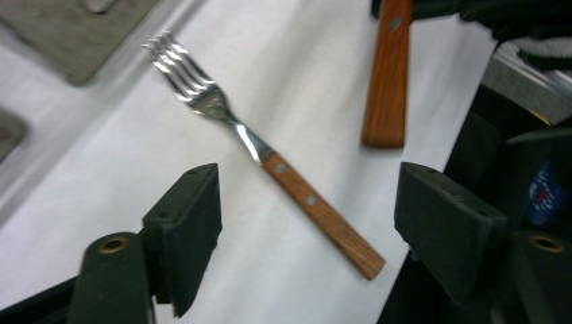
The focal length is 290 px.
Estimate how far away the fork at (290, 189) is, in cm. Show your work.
Physical size ~ 21.4 cm
Opposite edges: (150, 40), (373, 277)
Size in pixels = sqrt((373 - 150)**2 + (277 - 40)**2) = 325 px
Depth = focal length * physical size / size in pixels = 290 * 21.4 / 325 = 19.1 cm
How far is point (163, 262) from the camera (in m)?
0.07
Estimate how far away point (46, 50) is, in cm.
18.7
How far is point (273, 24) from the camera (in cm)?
22.0
